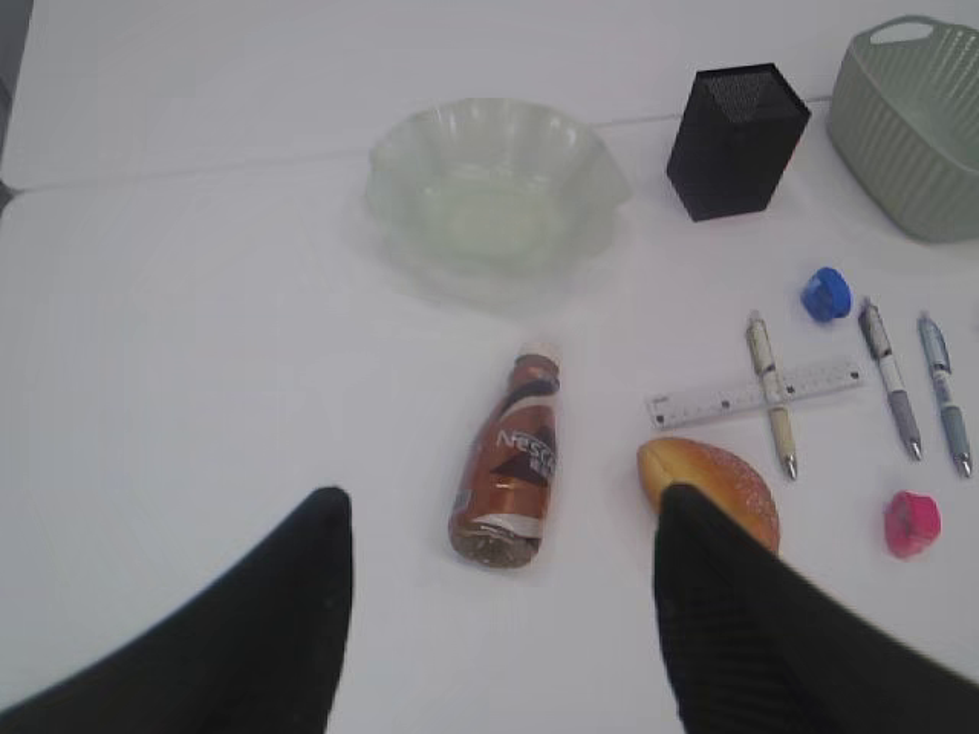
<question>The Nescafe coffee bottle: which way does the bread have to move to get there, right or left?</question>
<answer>Left</answer>
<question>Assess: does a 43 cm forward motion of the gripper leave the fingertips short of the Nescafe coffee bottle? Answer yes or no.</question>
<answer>No</answer>
